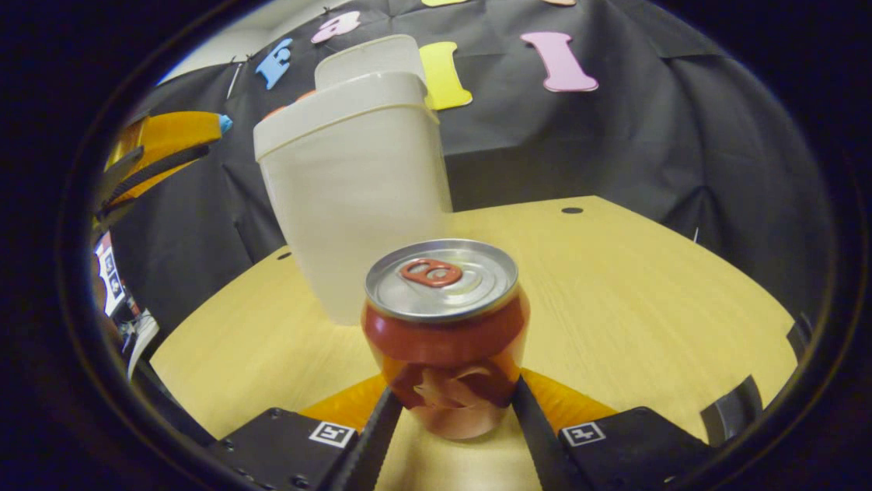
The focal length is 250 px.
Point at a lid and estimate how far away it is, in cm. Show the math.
Location: (444, 278)
Endpoints: (366, 290), (516, 269)
Apparent span = √((516 − 366)² + (290 − 269)²) = 151 px
True span ≈ 5.4 cm
Depth = focal length × true span / apparent span = 250 × 5.4 / 151 = 8.9 cm
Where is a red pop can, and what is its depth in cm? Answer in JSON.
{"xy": [444, 319], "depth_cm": 7.2}
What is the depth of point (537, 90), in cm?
48.8
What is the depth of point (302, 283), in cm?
43.5
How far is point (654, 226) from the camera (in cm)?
39.2
